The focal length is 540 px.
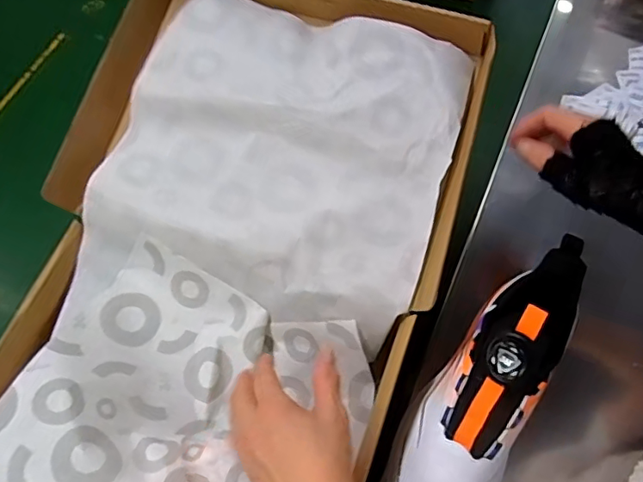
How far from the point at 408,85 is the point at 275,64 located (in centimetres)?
12.5

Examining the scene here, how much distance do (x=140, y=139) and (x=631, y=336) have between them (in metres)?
0.57

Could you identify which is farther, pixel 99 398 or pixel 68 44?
pixel 68 44

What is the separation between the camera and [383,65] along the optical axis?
1.560 feet

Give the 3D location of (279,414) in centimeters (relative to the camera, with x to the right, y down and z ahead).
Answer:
(-2.8, 12.2, 38.0)

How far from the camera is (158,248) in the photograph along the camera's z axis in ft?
1.65

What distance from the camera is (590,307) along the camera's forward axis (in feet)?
2.04

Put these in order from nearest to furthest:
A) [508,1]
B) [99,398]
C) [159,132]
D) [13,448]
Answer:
1. [13,448]
2. [99,398]
3. [159,132]
4. [508,1]

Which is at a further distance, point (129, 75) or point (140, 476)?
point (129, 75)

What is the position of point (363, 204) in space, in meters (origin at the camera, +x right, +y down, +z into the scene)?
(0.038, -0.031, 0.466)

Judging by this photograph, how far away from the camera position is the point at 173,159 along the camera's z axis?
0.50 meters

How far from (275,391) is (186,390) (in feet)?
0.47

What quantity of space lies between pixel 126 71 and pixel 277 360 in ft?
1.00

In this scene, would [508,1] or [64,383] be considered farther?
[508,1]

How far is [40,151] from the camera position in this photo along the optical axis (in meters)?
0.76

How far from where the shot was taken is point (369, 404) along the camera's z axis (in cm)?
47.9

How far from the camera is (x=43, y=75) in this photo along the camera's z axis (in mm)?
770

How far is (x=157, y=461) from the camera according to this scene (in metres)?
0.44

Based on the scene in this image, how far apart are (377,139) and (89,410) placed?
32.2 cm

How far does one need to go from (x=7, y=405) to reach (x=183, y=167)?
22.9 centimetres

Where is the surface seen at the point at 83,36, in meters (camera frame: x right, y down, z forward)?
(-0.316, -0.275, 0.793)

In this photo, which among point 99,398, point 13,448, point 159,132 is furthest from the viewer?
point 159,132

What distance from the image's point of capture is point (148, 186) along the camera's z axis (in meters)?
0.50
